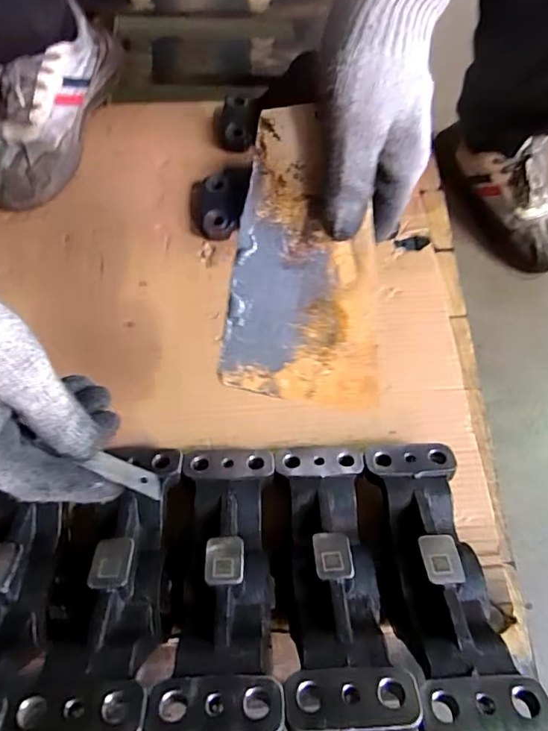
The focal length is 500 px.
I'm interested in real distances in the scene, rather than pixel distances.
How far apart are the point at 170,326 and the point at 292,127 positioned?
270mm

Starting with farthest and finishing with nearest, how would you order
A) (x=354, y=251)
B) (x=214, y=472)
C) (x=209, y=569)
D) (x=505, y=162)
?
(x=505, y=162) > (x=214, y=472) > (x=209, y=569) > (x=354, y=251)

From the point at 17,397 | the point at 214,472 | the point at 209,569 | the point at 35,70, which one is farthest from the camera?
the point at 35,70

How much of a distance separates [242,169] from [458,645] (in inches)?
20.36

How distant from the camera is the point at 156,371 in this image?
500 millimetres

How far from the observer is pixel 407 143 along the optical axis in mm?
283

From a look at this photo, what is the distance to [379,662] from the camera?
0.331m

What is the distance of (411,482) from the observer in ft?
1.432

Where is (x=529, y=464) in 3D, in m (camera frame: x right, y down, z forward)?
(0.314, 0.120, 0.615)

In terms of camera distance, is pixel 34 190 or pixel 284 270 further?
pixel 34 190

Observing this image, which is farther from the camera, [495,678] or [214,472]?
[214,472]

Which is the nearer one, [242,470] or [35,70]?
[242,470]

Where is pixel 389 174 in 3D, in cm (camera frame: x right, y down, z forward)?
(6.9, -11.4, 29.2)

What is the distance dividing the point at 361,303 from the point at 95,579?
0.888ft

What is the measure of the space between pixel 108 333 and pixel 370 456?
0.944ft

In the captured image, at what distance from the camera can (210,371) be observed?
20.03 inches

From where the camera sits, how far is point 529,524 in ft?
1.935

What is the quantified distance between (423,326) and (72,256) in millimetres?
391

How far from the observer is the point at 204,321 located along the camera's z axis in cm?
52.1

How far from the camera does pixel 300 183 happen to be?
1.003 feet

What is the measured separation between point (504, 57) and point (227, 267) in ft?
1.042

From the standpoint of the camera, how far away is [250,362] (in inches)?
13.05

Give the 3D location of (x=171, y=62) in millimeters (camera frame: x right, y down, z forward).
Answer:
(-137, -403, 650)
